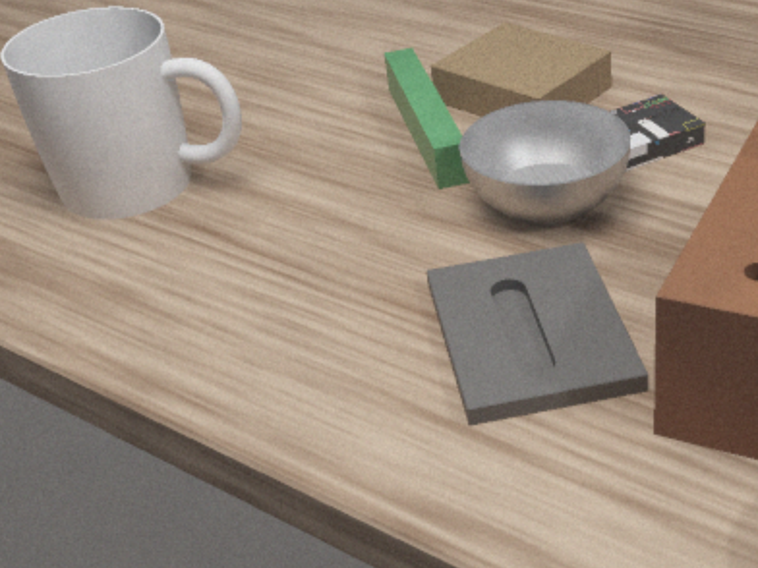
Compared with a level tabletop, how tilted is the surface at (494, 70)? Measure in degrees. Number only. 0
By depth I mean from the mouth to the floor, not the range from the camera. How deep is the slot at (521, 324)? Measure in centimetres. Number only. 0.6
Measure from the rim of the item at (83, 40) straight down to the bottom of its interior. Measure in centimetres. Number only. 8.0
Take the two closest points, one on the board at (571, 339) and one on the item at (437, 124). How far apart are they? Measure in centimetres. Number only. 8.5
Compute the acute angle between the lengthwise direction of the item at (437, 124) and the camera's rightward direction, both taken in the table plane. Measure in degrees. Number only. 78
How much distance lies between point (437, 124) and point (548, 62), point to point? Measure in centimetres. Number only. 9.1
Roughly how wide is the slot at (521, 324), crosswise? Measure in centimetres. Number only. 1.7
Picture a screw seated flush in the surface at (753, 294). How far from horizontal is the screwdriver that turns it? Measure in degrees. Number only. 90
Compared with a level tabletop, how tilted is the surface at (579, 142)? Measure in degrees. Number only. 60
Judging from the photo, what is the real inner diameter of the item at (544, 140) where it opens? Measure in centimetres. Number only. 8.2
